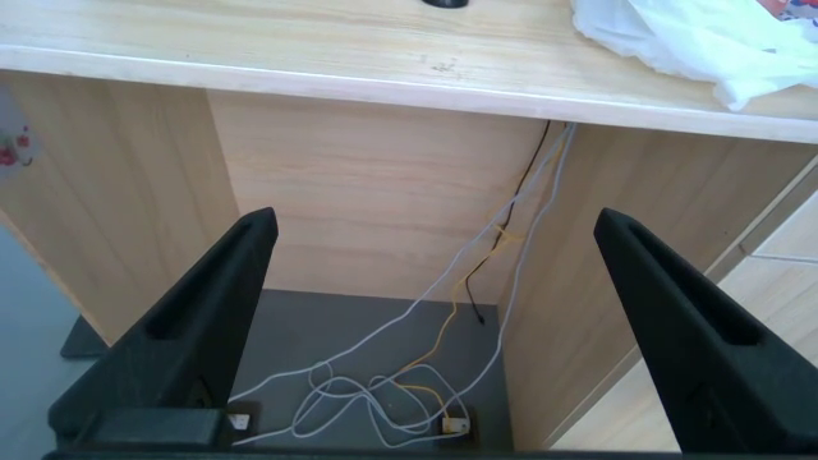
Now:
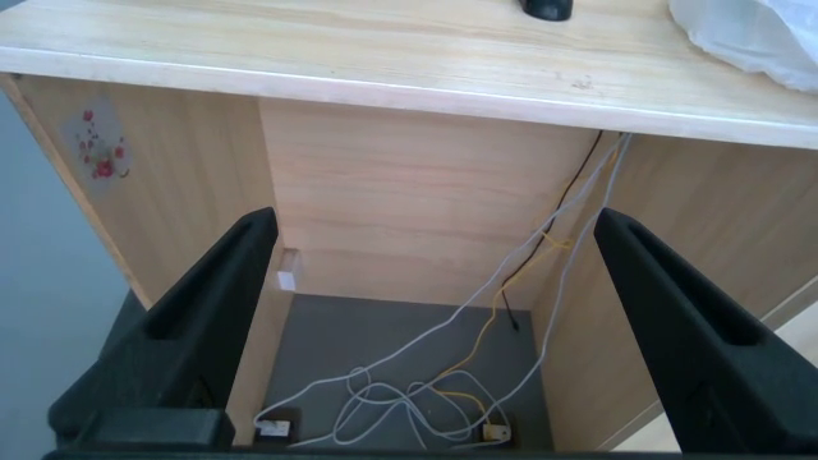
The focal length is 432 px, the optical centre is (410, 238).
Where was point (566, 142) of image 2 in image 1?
[518, 134]
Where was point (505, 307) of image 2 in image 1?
[470, 301]
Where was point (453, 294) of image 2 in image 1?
[414, 288]
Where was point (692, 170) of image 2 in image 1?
[624, 160]
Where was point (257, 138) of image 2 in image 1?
[206, 132]
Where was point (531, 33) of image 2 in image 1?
[418, 20]
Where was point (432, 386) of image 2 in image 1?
[394, 380]
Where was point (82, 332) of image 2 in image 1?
[42, 327]
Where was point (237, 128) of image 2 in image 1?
[179, 121]
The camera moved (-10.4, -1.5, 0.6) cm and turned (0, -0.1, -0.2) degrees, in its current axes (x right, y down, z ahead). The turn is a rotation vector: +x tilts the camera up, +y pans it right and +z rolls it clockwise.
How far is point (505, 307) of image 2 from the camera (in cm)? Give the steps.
In image 1: (470, 301)
Lens distortion: small
Without the rotation = (470, 301) rotated by (0, 0.1, 0.2) degrees = (471, 301)
Parallax in x = 471 - 505 = -34 px
Pixels from centre = 471 - 410 = 61 px
Depth = (focal length × move right - pixels from centre × move ahead) / parallax = (432 × (-10.4) - 61 × 0.6) / (-34) = (-4492.8 - 36.6) / (-34) = -4529.4 / (-34) = 133.2 cm
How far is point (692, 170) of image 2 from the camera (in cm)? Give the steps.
In image 1: (624, 160)
Lens distortion: small
Without the rotation = (624, 160) rotated by (0, 0.1, 0.2) degrees = (625, 161)
Parallax in x = 625 - 692 = -67 px
Pixels from centre = 625 - 410 = 215 px
Depth = (focal length × move right - pixels from centre × move ahead) / parallax = (432 × (-10.4) - 215 × 0.6) / (-67) = (-4492.8 - 129) / (-67) = -4621.8 / (-67) = 69.0 cm
